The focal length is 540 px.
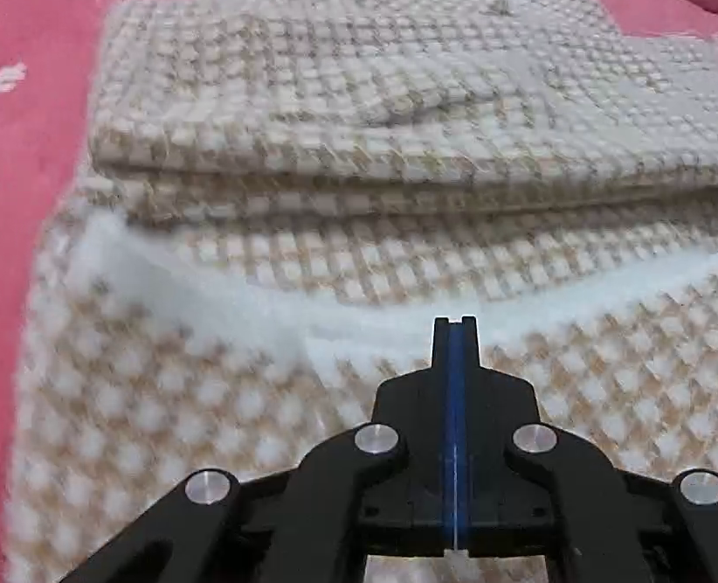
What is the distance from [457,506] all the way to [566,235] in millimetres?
170

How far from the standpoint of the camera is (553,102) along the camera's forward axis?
0.781 ft

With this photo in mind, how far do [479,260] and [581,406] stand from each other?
77 mm

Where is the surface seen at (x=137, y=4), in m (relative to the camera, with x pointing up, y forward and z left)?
(0.162, 0.269, 0.141)

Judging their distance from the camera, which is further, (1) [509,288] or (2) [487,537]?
(1) [509,288]

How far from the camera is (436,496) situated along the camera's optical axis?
0.074m

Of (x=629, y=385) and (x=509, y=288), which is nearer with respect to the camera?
(x=629, y=385)

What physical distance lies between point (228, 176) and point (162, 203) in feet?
0.092

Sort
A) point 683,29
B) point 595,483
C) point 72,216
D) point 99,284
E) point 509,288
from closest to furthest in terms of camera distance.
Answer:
1. point 595,483
2. point 99,284
3. point 72,216
4. point 509,288
5. point 683,29

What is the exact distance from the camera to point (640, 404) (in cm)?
14.5

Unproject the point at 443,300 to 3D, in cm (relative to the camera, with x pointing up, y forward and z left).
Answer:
(-0.3, 19.2, -3.0)

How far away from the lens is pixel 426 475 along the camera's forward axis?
78mm

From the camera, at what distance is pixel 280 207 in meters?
0.204

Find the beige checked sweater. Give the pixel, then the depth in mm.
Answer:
(434, 101), 225 mm

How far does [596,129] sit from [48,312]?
0.244 m

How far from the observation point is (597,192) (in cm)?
21.4

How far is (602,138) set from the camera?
0.724 feet

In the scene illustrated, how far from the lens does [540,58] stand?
0.272 metres
